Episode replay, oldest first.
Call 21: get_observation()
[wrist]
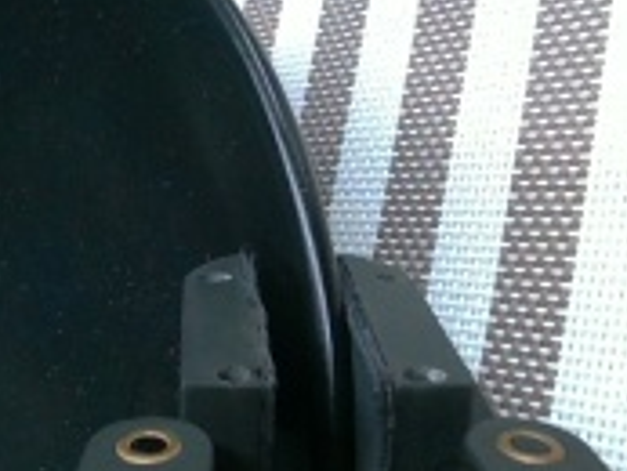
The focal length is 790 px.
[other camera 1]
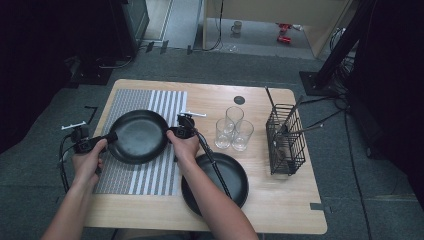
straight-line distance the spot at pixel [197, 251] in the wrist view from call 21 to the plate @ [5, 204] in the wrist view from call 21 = 7.7 cm
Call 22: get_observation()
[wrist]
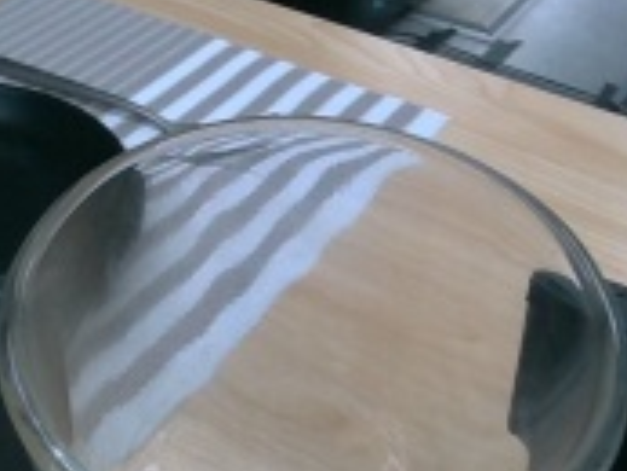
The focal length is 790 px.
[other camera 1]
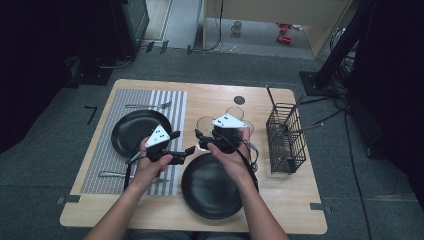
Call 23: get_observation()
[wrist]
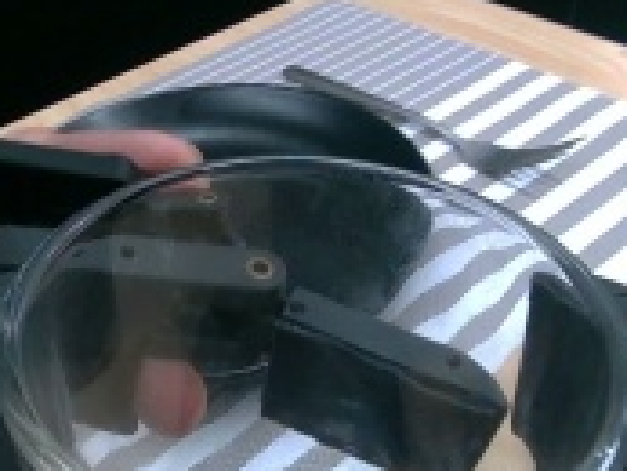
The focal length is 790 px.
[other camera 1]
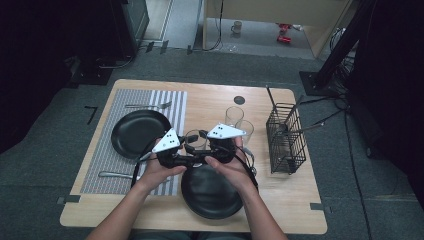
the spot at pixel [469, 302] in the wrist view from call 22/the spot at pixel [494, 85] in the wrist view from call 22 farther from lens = The spot at pixel [494, 85] in the wrist view from call 22
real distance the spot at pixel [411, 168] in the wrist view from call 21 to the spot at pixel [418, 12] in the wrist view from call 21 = 3.0 cm
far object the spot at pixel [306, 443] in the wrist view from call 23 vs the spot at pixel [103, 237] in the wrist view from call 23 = The spot at pixel [306, 443] in the wrist view from call 23
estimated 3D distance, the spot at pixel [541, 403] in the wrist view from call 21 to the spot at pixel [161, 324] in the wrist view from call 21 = 6.2 cm
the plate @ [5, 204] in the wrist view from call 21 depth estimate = 17.8 cm
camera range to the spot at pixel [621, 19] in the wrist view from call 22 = 190.1 cm
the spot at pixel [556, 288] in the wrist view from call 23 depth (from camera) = 8.9 cm
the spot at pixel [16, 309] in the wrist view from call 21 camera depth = 17.1 cm
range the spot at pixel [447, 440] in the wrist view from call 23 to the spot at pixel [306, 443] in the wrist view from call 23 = 2.5 cm
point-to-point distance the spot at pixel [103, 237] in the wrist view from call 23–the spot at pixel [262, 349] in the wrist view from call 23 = 3.1 cm
